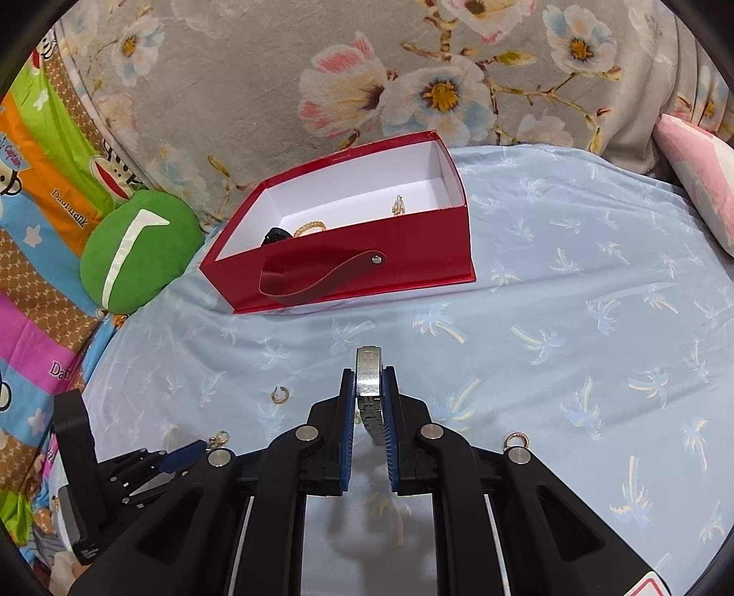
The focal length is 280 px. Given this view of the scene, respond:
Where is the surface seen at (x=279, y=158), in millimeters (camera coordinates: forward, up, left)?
(511, 309, 185)

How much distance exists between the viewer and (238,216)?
0.403 m

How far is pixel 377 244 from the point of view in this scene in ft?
0.887

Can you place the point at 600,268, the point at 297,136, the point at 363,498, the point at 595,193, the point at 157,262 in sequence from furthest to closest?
the point at 157,262, the point at 297,136, the point at 595,193, the point at 600,268, the point at 363,498

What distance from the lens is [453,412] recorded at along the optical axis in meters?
0.199

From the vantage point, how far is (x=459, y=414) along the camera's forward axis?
197 millimetres

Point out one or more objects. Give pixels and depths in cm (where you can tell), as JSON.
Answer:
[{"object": "grey flowered blanket", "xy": [285, 78], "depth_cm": 36.0}, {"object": "red box", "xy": [348, 275], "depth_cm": 29.4}, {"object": "gold beaded bracelet", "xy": [309, 227]}, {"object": "silver watch", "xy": [369, 371], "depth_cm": 11.1}, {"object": "dark red strap handle", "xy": [324, 284], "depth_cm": 28.7}, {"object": "pale blue sheet", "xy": [574, 284], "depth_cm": 24.5}]

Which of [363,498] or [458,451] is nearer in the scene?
[458,451]

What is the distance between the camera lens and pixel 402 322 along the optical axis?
27.7cm

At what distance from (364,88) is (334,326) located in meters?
0.412

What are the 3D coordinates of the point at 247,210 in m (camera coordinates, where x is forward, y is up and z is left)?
(0.425, 0.163, 0.203)

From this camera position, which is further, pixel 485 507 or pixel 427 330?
pixel 427 330

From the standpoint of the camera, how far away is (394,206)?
1.369ft

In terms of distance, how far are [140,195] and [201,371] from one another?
0.589m

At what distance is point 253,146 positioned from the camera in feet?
1.571

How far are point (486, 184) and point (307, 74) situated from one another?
1.185ft

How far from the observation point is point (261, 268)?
12.15 inches

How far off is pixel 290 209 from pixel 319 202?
6.1cm
